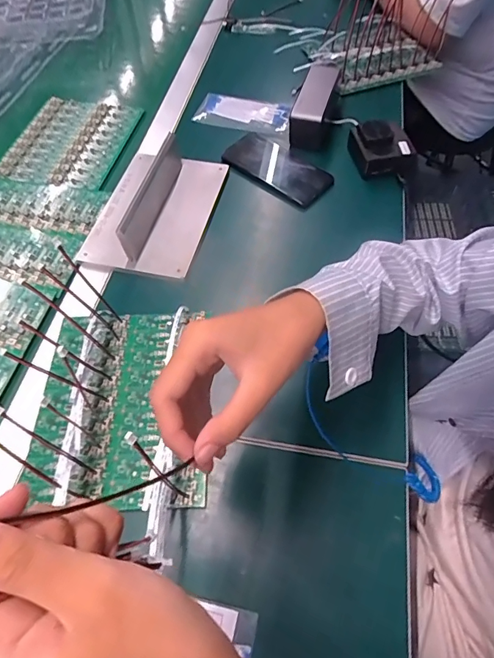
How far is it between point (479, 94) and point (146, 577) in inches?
40.64

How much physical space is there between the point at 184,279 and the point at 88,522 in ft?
1.097

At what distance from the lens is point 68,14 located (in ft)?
2.391

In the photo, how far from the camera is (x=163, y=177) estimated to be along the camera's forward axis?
557 millimetres

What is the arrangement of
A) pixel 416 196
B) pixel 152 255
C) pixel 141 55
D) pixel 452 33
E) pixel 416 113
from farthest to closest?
1. pixel 141 55
2. pixel 416 196
3. pixel 416 113
4. pixel 452 33
5. pixel 152 255

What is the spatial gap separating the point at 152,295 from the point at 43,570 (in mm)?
372

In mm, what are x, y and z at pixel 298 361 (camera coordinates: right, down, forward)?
(31, 19, 251)

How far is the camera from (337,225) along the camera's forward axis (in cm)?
54.1

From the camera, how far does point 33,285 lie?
0.503 metres

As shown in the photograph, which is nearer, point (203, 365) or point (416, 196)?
point (203, 365)

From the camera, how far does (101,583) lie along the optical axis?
159mm

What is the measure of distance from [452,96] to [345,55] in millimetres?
353

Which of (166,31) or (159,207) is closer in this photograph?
(159,207)

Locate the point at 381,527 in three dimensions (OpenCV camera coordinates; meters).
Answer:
(0.116, 0.170, 0.373)

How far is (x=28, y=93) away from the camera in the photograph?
0.728 meters

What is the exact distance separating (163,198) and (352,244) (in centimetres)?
25.0

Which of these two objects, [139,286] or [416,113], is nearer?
[139,286]

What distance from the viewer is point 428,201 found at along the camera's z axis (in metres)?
0.974

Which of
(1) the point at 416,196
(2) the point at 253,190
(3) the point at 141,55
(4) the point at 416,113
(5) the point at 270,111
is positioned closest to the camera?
(2) the point at 253,190

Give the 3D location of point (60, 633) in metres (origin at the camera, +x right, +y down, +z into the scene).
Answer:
(-0.063, 0.103, 0.153)

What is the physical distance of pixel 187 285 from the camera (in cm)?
49.1

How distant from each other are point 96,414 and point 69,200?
0.310 meters

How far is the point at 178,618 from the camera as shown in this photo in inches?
6.51
